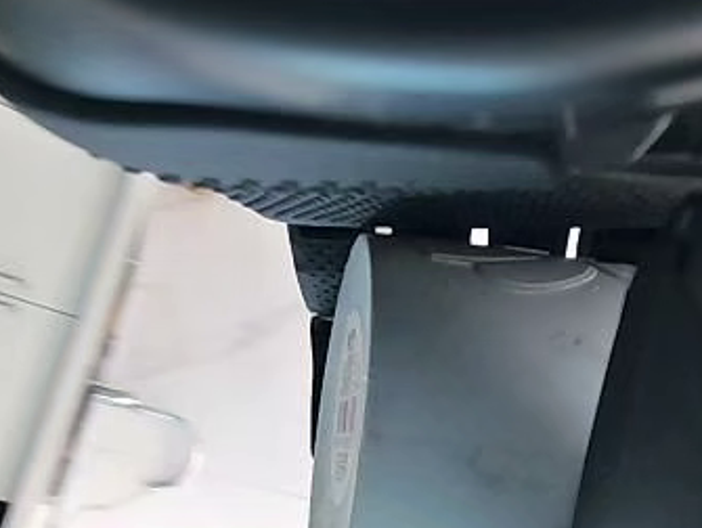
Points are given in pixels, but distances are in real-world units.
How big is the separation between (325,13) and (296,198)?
0.03 m

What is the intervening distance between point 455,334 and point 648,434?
32mm

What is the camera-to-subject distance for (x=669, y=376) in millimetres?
49

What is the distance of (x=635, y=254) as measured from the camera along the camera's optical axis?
9.6 centimetres

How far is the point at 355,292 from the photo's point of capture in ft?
0.32

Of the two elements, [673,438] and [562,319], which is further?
[562,319]

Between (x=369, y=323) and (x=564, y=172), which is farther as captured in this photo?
(x=369, y=323)

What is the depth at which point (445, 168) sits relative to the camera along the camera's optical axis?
61 mm

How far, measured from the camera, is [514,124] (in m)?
0.05

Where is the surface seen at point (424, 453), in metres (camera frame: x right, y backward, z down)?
(0.009, -0.073, 0.023)

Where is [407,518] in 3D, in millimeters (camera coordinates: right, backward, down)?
(7, -72, 30)

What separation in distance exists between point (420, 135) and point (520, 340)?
0.03 meters

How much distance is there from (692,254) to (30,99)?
60 millimetres

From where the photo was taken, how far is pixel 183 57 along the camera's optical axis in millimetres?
55

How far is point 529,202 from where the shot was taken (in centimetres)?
7.7

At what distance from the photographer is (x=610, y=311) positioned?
8.0 cm

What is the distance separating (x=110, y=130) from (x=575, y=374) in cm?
5.6

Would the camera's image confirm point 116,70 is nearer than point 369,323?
Yes

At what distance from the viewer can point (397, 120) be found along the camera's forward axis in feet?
0.18

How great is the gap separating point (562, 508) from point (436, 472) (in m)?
0.02

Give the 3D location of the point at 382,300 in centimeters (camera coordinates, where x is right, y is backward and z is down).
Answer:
(0.4, -8.4, 0.5)
